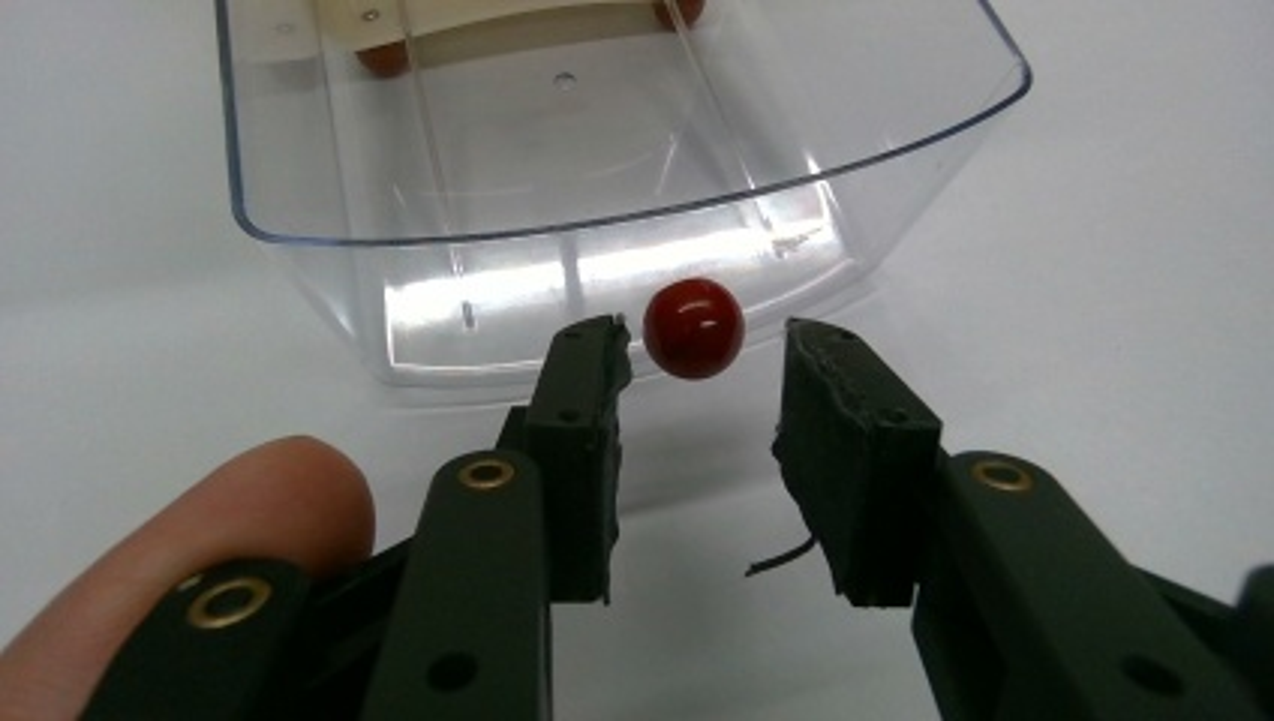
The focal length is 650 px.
the red knob at pixel x=695, y=325 grip opening	0.6 in
the red knob at pixel x=695, y=325 depth value	4.0 in
